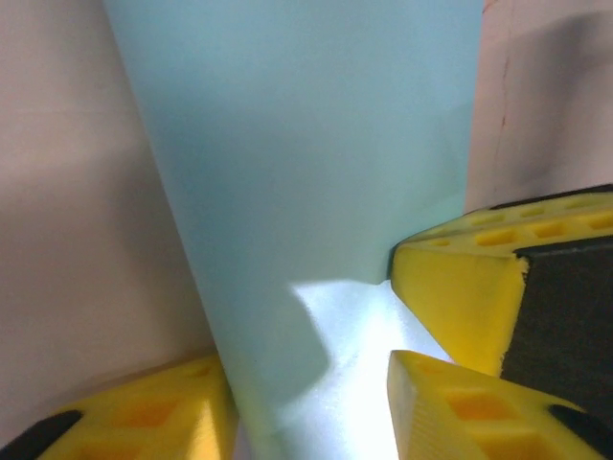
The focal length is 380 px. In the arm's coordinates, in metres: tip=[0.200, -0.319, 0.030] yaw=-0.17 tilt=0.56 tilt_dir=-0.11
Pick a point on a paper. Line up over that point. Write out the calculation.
Paper: at (306, 163)
Going straight down, the gripper lands at: (300, 354)
Error right in the picture ≈ 0.005 m
Error up in the picture ≈ 0.050 m
Picture right, in the arm's axes = (cos(yaw), sin(yaw)) = (cos(-0.17), sin(-0.17)) = (0.986, -0.169)
Picture up, in the arm's axes = (-sin(yaw), cos(yaw)) = (0.169, 0.986)
Move = error right × picture right + error up × picture up = 0.005 × (0.986, -0.169) + 0.050 × (0.169, 0.986) = (0.013, 0.048) m
Goal = tip + move = (0.200, -0.319) + (0.013, 0.048) = (0.213, -0.271) m
Distance to move = √(0.013² + 0.048²) = 0.050 m
Lined up to begin with (within 0.02 m)? 0.050 ≥ 0.02, so no
